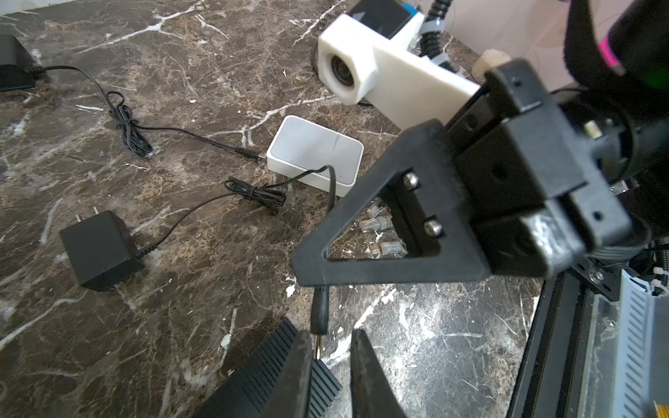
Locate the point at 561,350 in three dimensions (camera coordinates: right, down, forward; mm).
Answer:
(248, 143, 252)

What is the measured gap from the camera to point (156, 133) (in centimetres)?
26.6

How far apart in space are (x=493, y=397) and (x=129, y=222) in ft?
1.231

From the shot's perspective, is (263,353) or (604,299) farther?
(604,299)

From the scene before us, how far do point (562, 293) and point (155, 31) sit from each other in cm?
63.1

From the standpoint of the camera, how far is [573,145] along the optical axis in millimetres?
74

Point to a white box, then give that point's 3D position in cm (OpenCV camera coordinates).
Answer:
(314,151), at (-1.9, -6.2, 27.3)

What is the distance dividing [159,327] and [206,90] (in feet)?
0.867

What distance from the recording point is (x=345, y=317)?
22.3 centimetres

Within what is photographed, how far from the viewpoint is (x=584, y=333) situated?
0.264m

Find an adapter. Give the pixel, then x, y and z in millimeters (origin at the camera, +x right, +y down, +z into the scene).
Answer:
(100, 250), at (-181, 31, 184)

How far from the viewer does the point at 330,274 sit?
0.104 m

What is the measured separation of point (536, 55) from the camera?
497mm

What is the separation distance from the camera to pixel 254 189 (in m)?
0.253

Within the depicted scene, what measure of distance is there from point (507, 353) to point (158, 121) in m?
0.451

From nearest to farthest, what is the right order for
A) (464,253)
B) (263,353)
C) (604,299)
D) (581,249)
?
(581,249)
(464,253)
(263,353)
(604,299)

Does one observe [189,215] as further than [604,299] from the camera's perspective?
No

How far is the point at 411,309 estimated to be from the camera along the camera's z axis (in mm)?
239

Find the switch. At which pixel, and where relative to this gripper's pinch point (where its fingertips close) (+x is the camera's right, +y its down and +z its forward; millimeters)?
[260, 376], offset (-50, 62, 75)

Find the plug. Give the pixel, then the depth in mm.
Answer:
(320, 307), 122 mm

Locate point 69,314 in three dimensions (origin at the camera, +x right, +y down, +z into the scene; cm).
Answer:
(-20.4, 7.7, 18.3)
